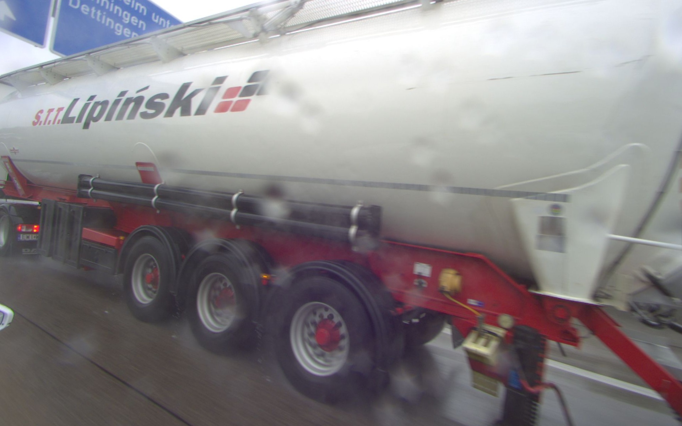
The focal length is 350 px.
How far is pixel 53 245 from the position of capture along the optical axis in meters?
6.31

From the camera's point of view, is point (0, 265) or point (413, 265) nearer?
point (413, 265)

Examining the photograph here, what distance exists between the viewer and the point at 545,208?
2.25 m

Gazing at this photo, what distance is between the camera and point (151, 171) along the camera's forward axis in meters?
4.62

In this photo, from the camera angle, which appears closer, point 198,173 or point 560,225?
point 560,225

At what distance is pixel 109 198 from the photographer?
502 cm

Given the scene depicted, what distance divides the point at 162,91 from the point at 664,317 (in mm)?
5120

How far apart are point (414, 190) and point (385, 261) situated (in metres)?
0.72

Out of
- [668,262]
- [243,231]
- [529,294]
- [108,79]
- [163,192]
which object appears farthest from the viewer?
[108,79]

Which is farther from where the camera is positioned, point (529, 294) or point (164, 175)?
point (164, 175)

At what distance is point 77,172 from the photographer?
19.1ft

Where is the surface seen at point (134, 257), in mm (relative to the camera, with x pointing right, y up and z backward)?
(-2842, -455, -4789)

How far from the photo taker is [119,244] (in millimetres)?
4617

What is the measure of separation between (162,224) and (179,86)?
75.2 inches

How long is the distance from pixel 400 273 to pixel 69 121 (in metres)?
5.73

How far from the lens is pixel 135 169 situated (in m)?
4.80

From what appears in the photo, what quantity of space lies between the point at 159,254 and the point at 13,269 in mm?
3670

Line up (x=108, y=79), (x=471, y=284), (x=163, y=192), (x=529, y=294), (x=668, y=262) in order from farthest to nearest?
(x=108, y=79), (x=163, y=192), (x=471, y=284), (x=529, y=294), (x=668, y=262)

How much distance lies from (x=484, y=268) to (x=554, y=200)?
0.71 meters

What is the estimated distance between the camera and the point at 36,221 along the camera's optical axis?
6.10m

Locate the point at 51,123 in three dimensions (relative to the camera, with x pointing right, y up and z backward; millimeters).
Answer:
(-4915, 1614, -5923)

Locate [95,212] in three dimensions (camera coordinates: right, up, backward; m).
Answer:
(-4.16, 0.16, -5.90)

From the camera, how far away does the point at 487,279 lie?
106 inches
